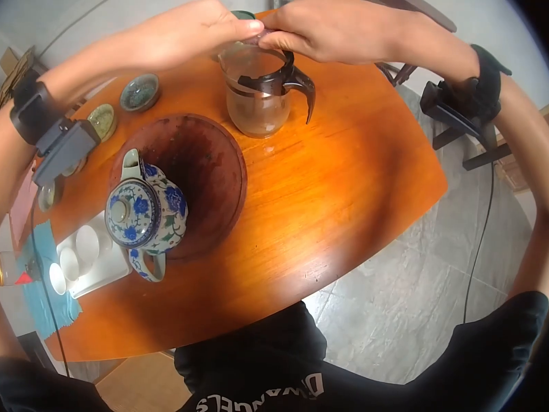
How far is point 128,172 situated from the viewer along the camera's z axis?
0.207 meters

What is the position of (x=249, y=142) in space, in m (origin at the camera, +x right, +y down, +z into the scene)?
(-0.039, -0.102, 0.328)

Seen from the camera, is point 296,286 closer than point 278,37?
No

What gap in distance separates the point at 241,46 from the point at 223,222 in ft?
0.802

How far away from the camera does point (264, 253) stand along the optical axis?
310 mm

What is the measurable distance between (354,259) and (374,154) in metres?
0.181

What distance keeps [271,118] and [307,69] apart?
18.7 centimetres

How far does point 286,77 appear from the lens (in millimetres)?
193

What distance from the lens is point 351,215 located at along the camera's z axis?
32.4 centimetres

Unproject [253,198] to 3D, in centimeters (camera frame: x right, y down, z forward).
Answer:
(-3.2, -1.1, 31.8)

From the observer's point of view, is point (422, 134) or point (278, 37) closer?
point (278, 37)

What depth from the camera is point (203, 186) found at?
30.4cm

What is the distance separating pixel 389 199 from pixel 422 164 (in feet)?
0.402

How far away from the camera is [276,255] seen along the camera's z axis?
311mm

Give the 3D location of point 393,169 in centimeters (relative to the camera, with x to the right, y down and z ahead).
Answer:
(21.8, -6.4, 33.7)

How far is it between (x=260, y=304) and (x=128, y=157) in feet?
0.927

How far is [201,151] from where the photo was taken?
1.018ft

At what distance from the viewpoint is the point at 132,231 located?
7.65 inches

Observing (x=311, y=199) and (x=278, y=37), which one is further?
(x=311, y=199)

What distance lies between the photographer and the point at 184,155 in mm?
308

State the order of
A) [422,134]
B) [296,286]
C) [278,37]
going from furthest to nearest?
[422,134] → [296,286] → [278,37]

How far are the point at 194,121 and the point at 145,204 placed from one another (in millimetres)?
177

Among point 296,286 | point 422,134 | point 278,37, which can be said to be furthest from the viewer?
point 422,134
